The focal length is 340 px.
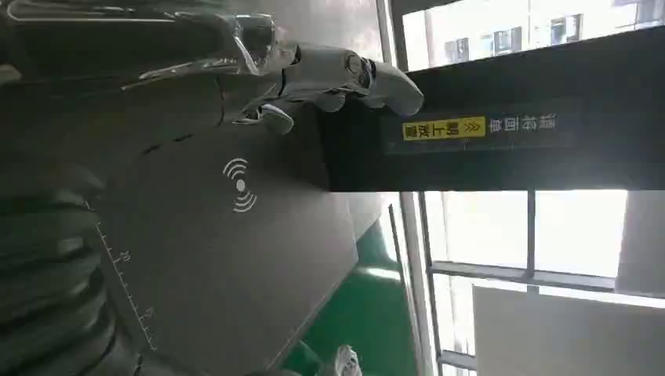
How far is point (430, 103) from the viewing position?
1.149ft
